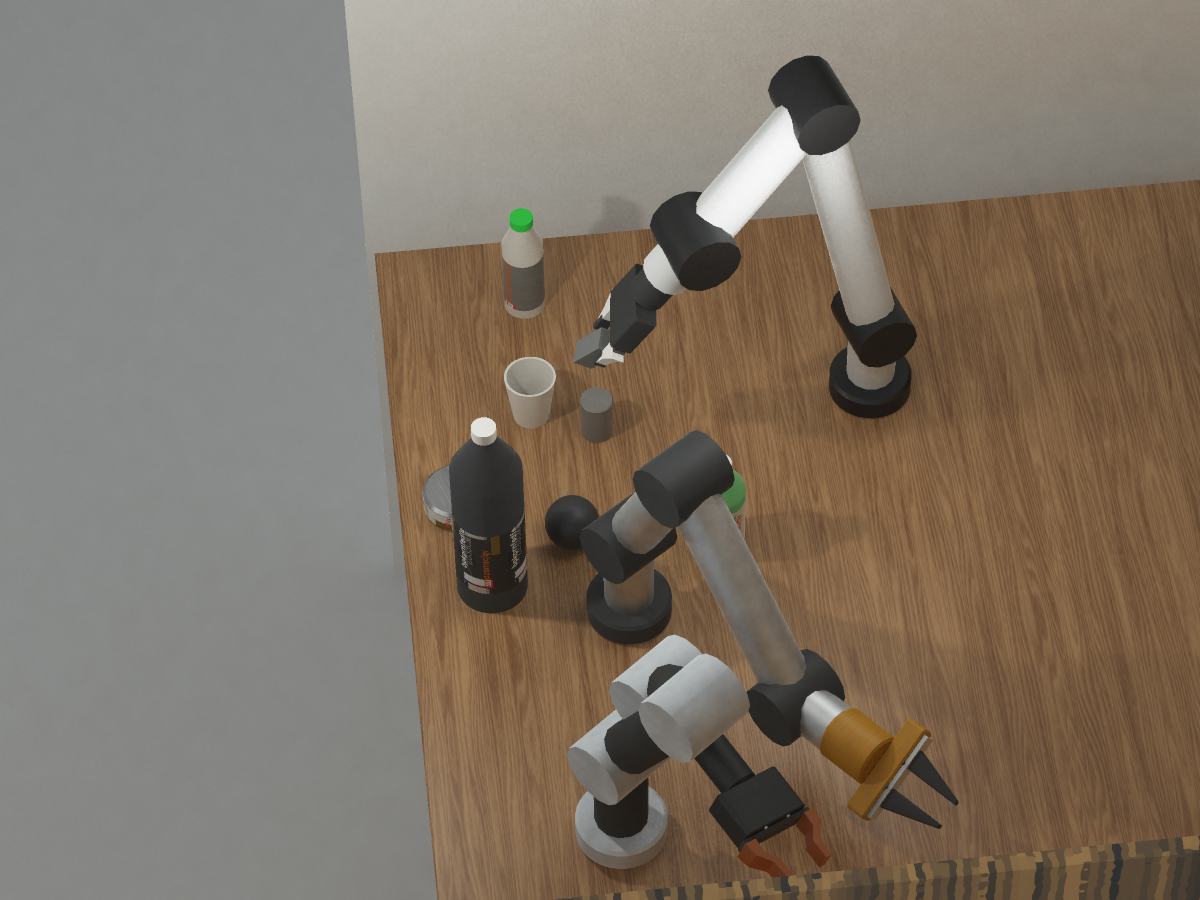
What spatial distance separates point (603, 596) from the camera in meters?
5.00

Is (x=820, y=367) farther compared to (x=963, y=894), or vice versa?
(x=820, y=367)

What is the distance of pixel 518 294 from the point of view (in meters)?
5.29

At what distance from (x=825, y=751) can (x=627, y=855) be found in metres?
0.27

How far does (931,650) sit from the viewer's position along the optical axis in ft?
16.36

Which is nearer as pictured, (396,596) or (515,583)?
(515,583)

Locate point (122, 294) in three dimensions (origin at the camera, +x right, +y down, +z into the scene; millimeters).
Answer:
(-758, -247, 6483)

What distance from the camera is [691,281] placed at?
4.77 metres

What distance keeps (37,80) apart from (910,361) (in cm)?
207.3

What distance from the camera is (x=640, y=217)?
18.252 ft

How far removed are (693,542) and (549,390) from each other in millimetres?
516

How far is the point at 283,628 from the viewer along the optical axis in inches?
239.00

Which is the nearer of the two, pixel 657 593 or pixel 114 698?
pixel 657 593

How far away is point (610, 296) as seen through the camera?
493.1 centimetres

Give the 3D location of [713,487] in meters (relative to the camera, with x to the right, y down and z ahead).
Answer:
(0.130, 0.043, 4.684)

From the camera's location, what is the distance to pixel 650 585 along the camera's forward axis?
4.96m

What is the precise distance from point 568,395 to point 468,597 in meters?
0.36
